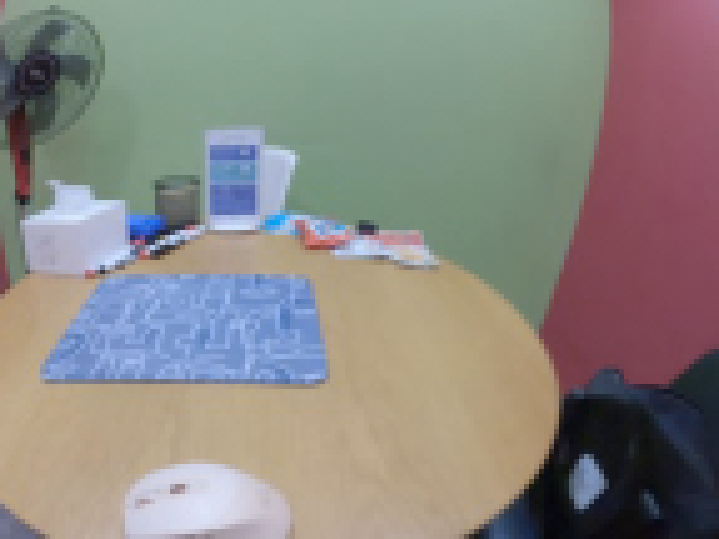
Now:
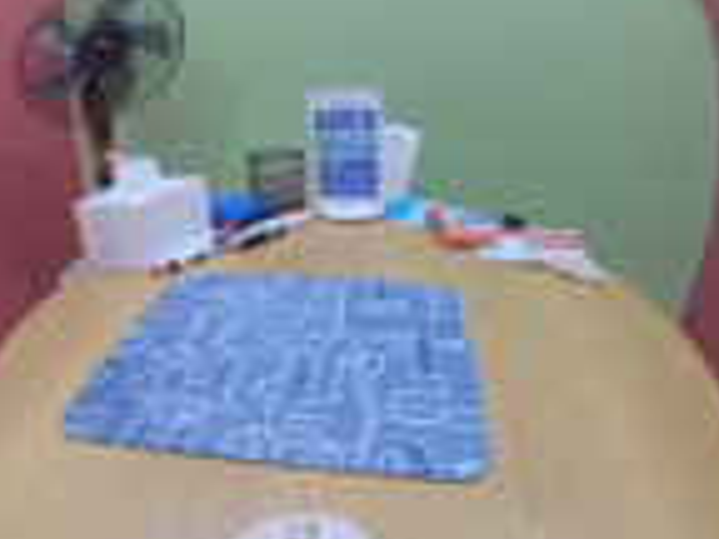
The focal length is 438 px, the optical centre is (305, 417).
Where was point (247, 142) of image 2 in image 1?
[149, 166]
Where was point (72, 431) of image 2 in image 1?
[52, 377]
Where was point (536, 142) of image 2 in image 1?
[406, 154]
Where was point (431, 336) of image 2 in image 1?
[291, 308]
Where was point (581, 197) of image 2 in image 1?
[447, 200]
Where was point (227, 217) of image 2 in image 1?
[139, 231]
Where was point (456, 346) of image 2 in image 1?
[308, 313]
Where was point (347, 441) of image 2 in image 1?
[236, 367]
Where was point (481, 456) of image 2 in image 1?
[322, 371]
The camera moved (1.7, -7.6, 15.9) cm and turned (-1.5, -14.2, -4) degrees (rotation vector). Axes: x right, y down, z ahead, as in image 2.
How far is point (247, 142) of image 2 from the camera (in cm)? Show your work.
In image 1: (149, 166)
Lens distortion: too large to triangulate
Depth ≈ 122.0 cm
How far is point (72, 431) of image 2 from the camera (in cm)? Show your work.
In image 1: (52, 377)
Lens distortion: too large to triangulate
Depth ≈ 28.3 cm
